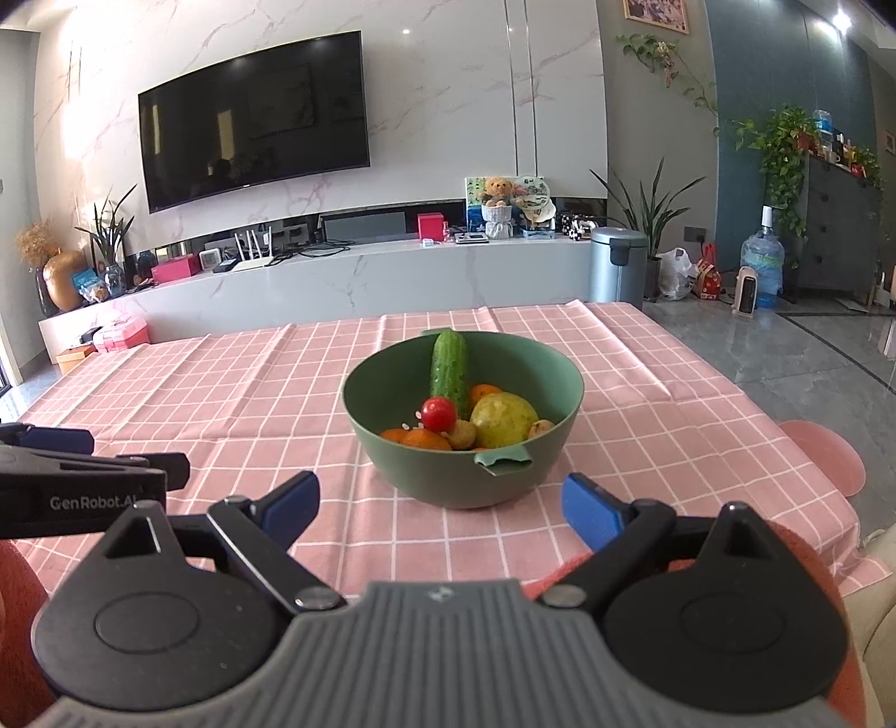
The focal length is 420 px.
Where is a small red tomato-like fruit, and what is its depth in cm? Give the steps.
Location: (437, 413)
Edge pixels: (437, 396), (440, 433)
Span in the image = √((440 − 437)² + (433 − 396)²) = 37 px
True span ≈ 2.7 cm
Depth = focal length × true span / span in the image = 420 × 2.7 / 37 = 30.6 cm
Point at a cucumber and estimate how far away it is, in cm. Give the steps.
Location: (449, 352)
Edge pixels: (430, 375), (466, 374)
Span in the image = √((466 − 430)² + (375 − 374)²) = 36 px
True span ≈ 3.2 cm
Depth = focal length × true span / span in the image = 420 × 3.2 / 36 = 37.3 cm
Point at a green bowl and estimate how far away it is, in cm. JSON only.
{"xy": [387, 387], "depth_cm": 40.0}
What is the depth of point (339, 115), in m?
1.604
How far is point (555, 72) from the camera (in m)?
1.625
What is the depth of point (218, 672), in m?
0.038
